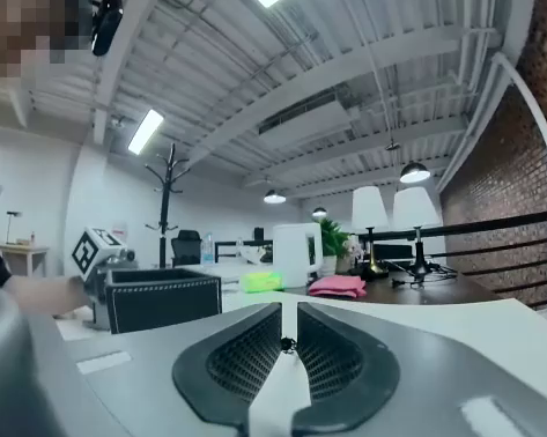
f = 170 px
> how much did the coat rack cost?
can't tell from the photo
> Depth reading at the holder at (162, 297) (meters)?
Around 0.12 metres.
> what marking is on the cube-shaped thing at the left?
it has a black and white square marker pattern, like a printed tag.
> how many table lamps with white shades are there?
two lamps
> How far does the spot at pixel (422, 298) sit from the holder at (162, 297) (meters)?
Straight line: 0.51 metres.
